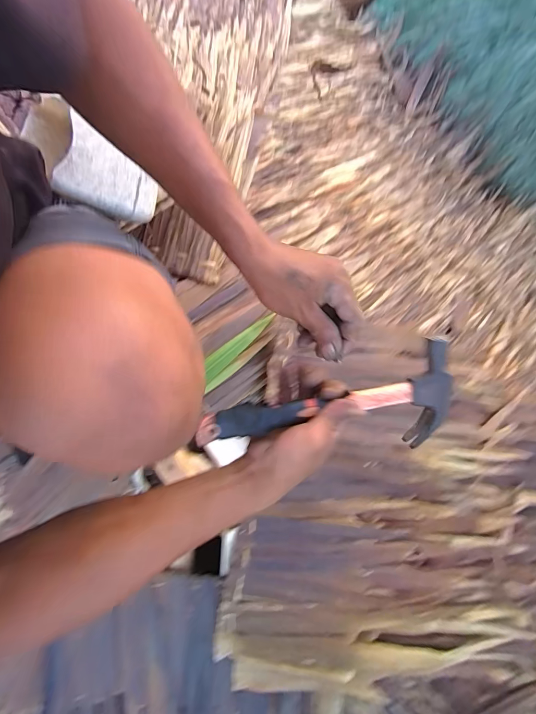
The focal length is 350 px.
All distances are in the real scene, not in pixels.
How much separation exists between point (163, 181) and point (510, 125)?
84.53 inches

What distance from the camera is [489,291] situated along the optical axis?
123.2 cm

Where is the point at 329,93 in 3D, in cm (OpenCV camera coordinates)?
(24.7, -105.3, 140.6)

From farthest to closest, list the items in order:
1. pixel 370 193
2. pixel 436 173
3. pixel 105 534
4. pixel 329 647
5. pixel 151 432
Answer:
pixel 436 173
pixel 370 193
pixel 329 647
pixel 105 534
pixel 151 432

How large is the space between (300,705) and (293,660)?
0.098 meters

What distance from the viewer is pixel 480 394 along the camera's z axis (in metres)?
0.765

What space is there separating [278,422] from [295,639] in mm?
513

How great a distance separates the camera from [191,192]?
29.1cm

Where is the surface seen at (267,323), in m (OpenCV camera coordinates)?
(-0.001, -0.063, 0.675)

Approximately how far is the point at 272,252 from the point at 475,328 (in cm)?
101.4

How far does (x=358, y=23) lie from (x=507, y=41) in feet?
2.435

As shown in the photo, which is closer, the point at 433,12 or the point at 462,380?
the point at 462,380

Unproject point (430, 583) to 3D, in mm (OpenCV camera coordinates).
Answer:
(320, 447, 695)

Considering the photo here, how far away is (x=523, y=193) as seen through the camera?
5.760 ft

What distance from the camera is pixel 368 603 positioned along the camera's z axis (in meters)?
0.648

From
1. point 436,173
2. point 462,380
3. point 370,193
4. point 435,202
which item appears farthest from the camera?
point 436,173

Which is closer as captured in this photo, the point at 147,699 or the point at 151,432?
the point at 151,432

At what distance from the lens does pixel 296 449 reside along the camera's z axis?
32.5cm

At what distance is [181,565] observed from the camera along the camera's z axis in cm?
65.3

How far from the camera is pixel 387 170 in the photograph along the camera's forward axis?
4.339 ft

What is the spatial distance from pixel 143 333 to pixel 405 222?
124.4 centimetres

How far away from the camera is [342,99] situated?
4.713ft
